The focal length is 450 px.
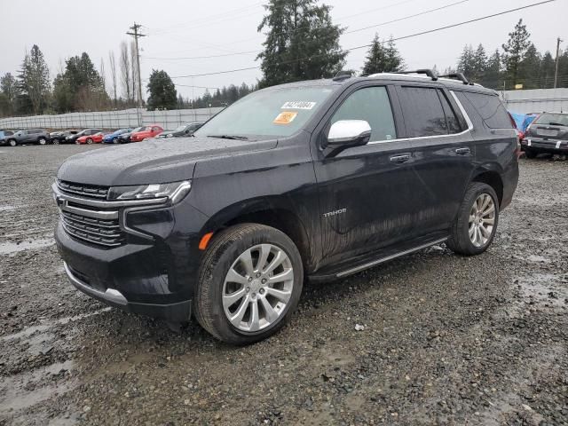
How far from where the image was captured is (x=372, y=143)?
3775mm

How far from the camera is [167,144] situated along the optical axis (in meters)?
3.54

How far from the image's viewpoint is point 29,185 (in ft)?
40.0

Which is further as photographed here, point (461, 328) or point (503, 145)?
point (503, 145)

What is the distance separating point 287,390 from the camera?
265 centimetres

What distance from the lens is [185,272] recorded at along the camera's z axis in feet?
9.07

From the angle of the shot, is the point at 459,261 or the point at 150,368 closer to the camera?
the point at 150,368

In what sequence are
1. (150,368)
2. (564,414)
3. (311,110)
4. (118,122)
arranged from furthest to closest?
1. (118,122)
2. (311,110)
3. (150,368)
4. (564,414)

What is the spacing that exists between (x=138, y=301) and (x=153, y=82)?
65.5m

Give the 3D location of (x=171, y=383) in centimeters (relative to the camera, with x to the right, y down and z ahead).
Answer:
(-68, 104, 274)

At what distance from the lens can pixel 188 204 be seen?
8.98 feet

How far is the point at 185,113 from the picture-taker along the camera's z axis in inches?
1756

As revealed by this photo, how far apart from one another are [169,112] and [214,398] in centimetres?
4665

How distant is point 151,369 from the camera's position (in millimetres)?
2906

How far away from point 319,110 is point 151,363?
2211 mm

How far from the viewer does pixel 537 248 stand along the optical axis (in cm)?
547

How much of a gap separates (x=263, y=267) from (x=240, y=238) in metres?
0.31

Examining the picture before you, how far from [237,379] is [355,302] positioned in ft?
4.80

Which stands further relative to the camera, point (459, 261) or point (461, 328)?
point (459, 261)

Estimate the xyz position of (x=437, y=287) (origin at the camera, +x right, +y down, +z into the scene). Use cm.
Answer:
(144, 70, 423)

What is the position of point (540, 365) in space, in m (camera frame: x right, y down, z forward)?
(1.65, 0.97, 2.88)

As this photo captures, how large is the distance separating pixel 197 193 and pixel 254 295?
0.84m

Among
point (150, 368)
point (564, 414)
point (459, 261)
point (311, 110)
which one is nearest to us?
point (564, 414)
